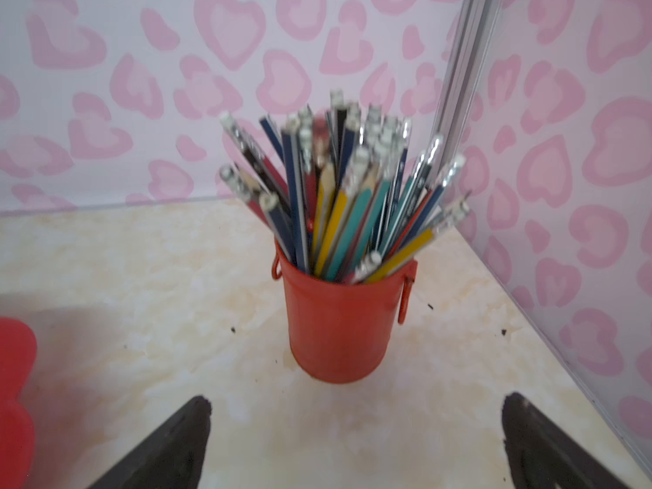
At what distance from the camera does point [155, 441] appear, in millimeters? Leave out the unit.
77
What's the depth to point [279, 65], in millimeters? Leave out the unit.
373
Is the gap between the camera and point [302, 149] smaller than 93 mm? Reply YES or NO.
NO
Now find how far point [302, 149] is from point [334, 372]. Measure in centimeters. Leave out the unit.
16.8
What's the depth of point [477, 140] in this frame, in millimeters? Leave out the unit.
411
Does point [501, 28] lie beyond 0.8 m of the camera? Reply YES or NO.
NO
